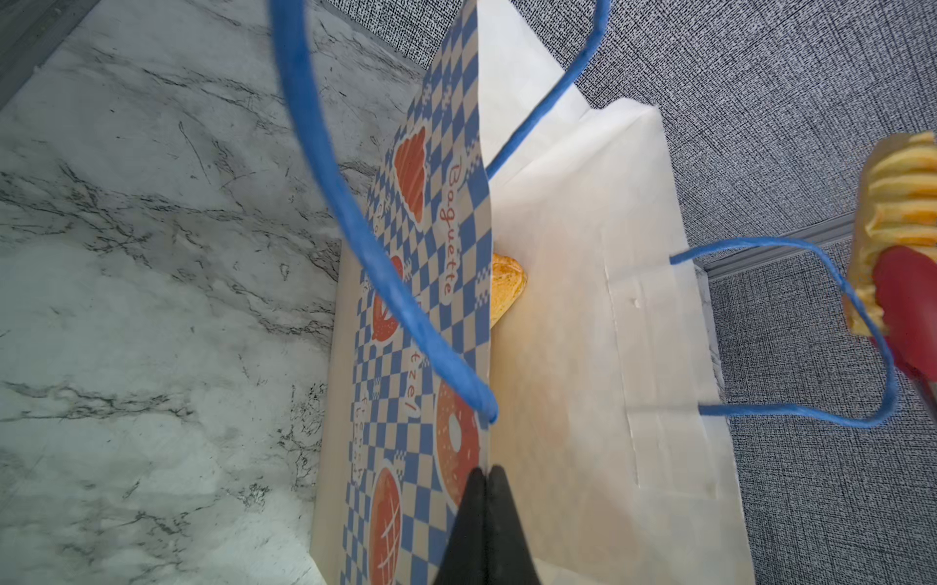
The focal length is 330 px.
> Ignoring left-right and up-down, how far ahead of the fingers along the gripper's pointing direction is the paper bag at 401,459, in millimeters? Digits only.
30
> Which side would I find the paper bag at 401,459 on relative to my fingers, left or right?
left
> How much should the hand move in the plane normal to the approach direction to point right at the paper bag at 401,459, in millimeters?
left: 30, down: 27
